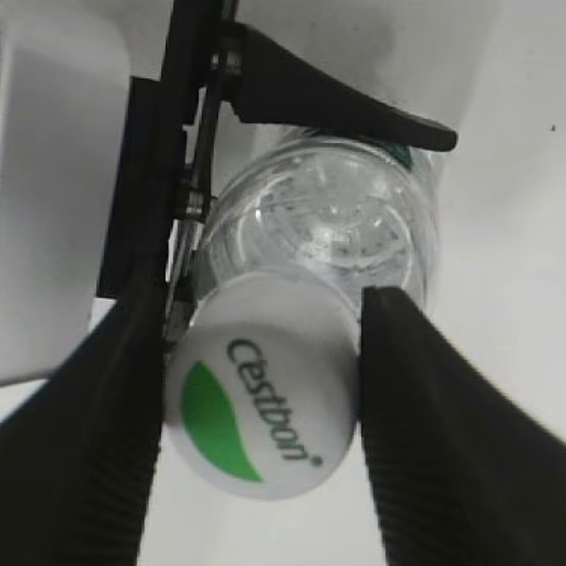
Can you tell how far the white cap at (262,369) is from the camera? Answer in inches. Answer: 4.2 inches.
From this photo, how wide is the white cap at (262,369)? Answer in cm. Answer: 2.8 centimetres.
